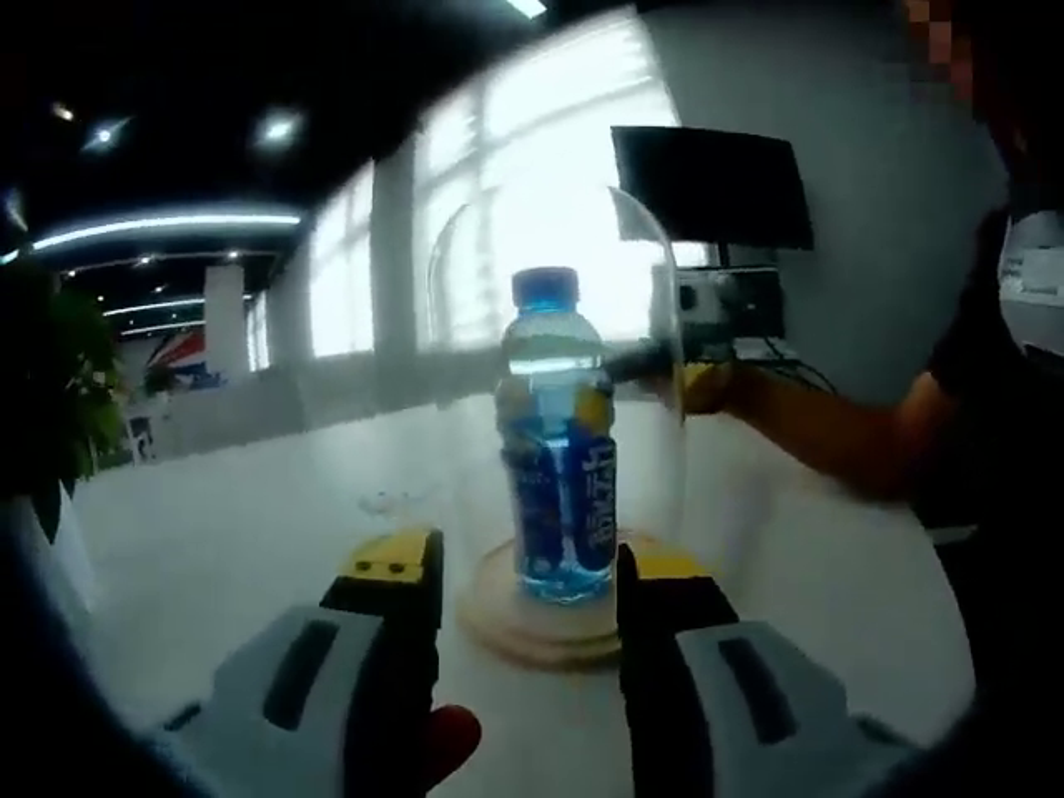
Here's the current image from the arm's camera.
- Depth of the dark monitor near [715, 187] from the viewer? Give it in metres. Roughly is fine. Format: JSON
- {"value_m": 0.82}
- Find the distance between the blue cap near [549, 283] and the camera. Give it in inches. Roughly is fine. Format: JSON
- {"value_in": 8}
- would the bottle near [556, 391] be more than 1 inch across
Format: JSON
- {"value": true}
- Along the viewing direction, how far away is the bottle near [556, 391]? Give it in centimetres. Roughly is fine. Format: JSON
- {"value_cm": 19}
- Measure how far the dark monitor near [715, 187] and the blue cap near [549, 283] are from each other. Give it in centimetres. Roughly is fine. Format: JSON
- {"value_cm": 96}
